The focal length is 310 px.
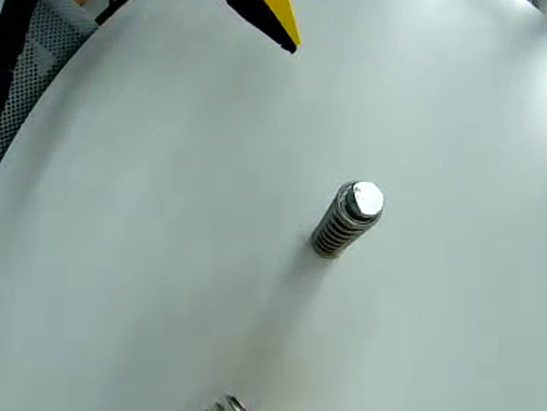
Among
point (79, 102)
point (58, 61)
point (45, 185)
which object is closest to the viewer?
point (45, 185)

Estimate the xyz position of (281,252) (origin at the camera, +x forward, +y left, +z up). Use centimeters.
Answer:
(14.7, -0.4, -2.2)

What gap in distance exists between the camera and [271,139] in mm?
168

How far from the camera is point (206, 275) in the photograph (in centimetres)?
14.2

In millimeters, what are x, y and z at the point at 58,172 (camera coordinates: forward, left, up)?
(159, 128, 29)

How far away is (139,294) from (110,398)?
0.057 m

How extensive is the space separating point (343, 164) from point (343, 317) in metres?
0.079

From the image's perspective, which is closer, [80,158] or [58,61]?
[80,158]

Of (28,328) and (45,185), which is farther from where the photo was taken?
(45,185)

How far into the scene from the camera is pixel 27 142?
0.550 feet

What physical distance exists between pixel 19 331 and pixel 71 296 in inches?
1.81

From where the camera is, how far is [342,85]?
185mm

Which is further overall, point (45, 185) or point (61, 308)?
point (45, 185)

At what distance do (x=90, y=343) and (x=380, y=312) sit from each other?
0.147 m

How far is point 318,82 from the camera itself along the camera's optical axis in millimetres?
184

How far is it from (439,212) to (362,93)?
0.275ft

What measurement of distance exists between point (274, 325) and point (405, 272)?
72 mm

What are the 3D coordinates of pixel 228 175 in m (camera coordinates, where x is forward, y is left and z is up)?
(0.159, 0.023, 0.016)

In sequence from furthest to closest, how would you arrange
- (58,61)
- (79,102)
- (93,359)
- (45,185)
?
(58,61)
(79,102)
(45,185)
(93,359)

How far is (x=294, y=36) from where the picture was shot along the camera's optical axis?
136 mm

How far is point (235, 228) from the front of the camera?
150 mm

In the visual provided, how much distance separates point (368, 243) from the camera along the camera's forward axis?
0.151m

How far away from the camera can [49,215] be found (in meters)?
0.150
